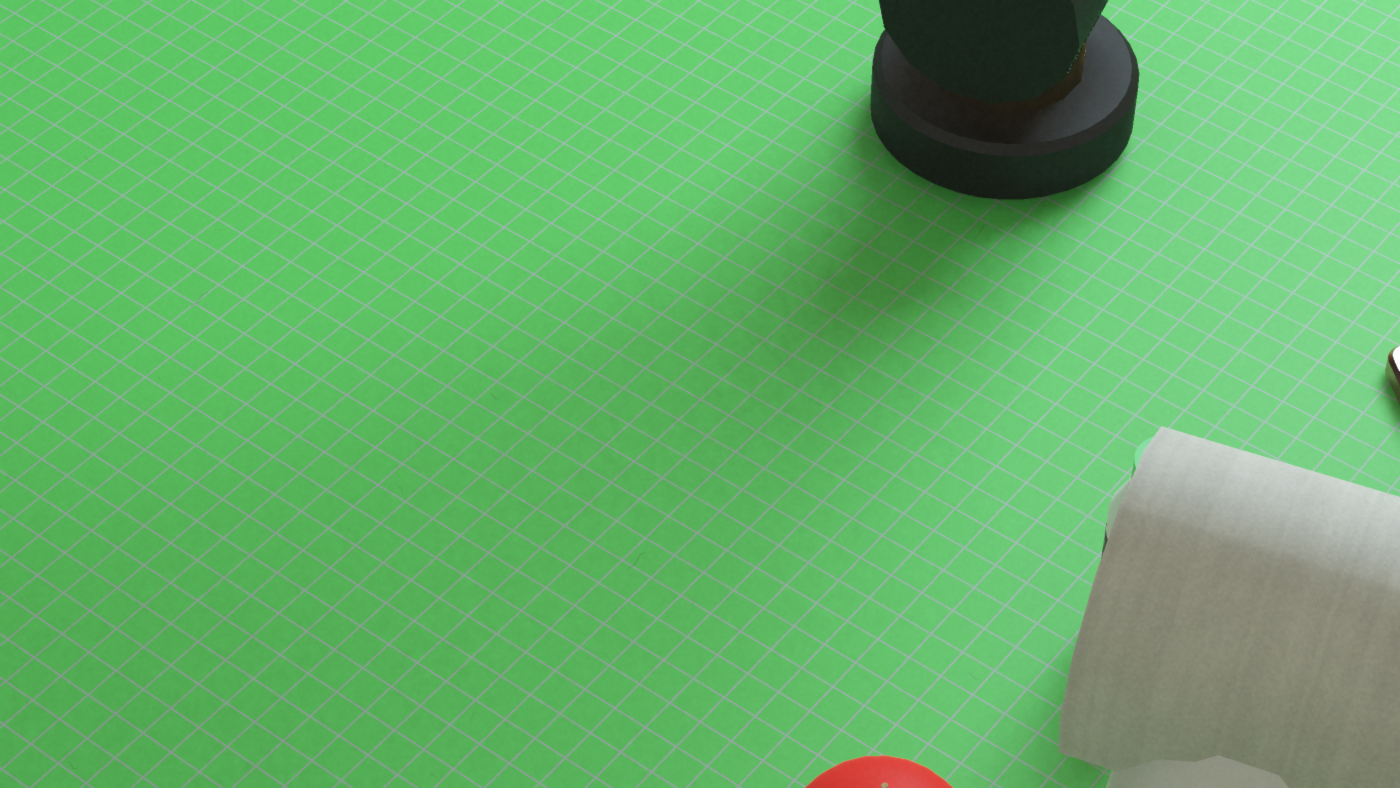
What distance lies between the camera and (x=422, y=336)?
1353mm

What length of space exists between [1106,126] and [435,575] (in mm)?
391

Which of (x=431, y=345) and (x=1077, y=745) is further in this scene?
(x=431, y=345)

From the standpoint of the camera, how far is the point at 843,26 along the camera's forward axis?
1.505 metres

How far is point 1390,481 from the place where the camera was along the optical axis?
1.292 m

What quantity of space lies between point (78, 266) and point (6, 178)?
0.074 meters

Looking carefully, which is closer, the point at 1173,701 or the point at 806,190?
the point at 1173,701

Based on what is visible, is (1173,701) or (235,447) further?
(235,447)

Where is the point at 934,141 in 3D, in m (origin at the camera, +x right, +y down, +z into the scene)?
(0.110, -0.118, 1.400)

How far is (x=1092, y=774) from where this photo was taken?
46.61 inches

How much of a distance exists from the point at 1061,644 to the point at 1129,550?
27.80 inches

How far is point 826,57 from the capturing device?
1488mm

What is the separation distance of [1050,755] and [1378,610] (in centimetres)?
67.9

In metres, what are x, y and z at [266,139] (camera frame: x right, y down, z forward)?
(-0.209, -0.123, 1.446)

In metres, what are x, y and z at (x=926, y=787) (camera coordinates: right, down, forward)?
(0.083, 0.144, 1.098)

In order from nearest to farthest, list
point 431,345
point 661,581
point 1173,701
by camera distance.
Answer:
point 1173,701
point 661,581
point 431,345

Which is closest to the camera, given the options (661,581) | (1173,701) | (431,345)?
(1173,701)

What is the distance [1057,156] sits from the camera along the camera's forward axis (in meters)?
1.395

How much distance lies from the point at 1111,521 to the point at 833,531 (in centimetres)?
14.0

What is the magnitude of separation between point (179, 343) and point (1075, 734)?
866 mm

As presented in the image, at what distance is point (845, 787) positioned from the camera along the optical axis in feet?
3.597

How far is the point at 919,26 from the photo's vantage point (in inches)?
53.91

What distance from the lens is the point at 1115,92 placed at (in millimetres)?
1416
